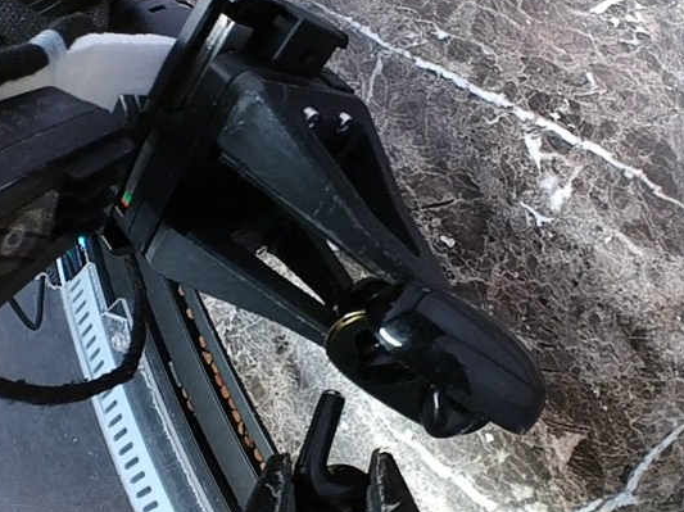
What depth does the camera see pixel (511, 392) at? 9.0 cm.
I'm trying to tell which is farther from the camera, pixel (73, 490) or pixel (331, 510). It would be pixel (73, 490).
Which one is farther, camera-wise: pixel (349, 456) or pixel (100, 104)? Pixel (349, 456) is the more distant one.
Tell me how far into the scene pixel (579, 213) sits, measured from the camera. It's about 18.9 cm away.
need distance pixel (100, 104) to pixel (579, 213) Just about 20.0 cm.
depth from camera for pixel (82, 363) Looks like 29.1 cm.
